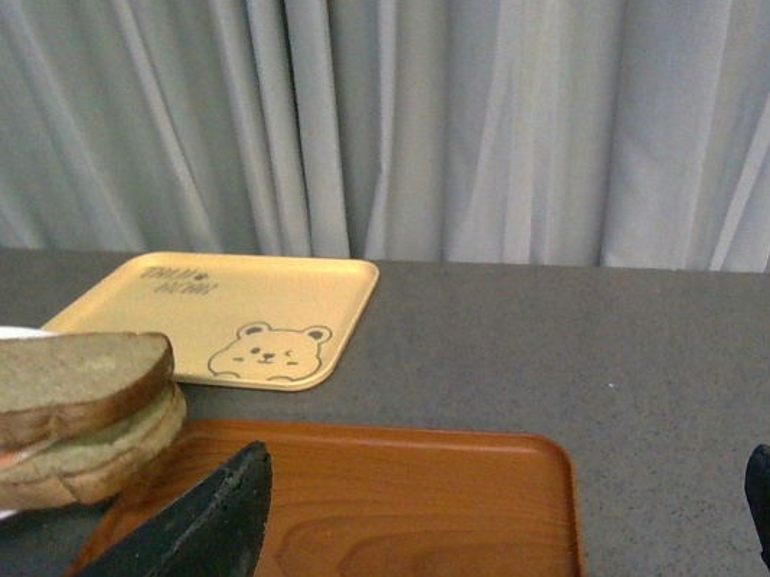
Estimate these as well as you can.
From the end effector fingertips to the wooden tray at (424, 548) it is 28.4 cm.
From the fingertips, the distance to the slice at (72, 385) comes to 34.8 cm.
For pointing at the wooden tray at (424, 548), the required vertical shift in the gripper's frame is down.
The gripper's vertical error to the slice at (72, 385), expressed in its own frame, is 13.3 cm down.
